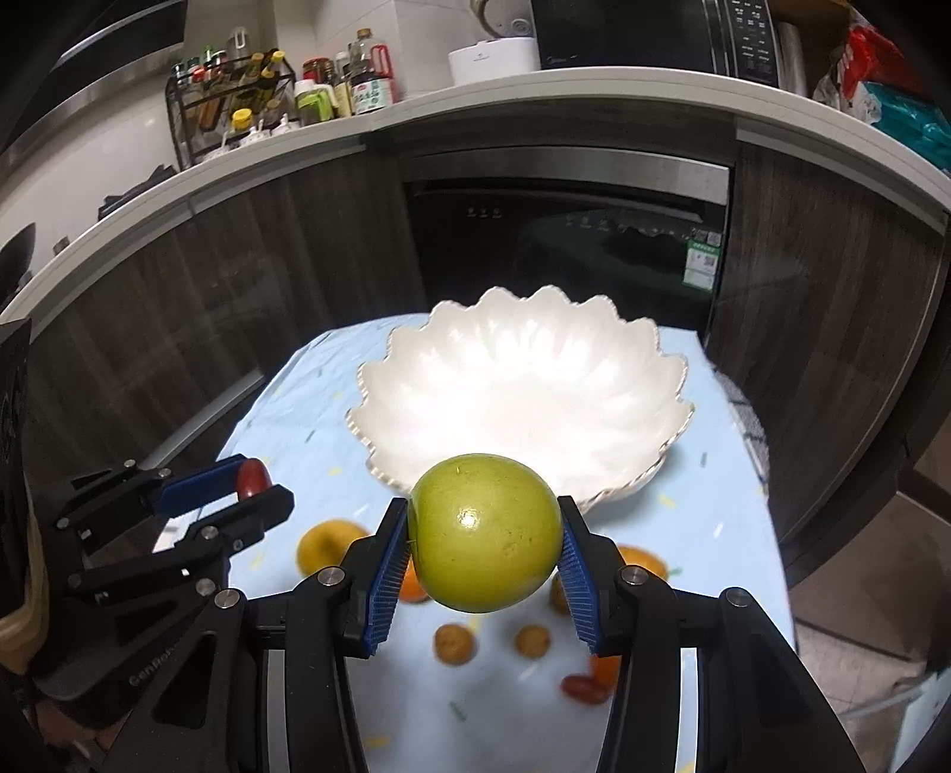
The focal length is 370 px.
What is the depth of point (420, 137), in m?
0.525
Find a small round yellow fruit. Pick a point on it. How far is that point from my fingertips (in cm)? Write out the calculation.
Where the fingertips would meet: pixel (484, 511), depth ≈ 12.9 cm
Small round yellow fruit: pixel (483, 516), depth ≈ 8.8 cm
Ahead = object depth - fingertip depth = 8.8 - 12.9 = -4.1 cm
Right of the fingertips ≈ -0.1 cm
Down from the fingertips ≈ -1.0 cm
Straight-line distance = √(ahead² + right² + down²) = √((-4.1)² + (-0.1)² + (-1.0)²) = 4.2 cm
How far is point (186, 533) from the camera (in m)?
0.097
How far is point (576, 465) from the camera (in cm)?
29.5
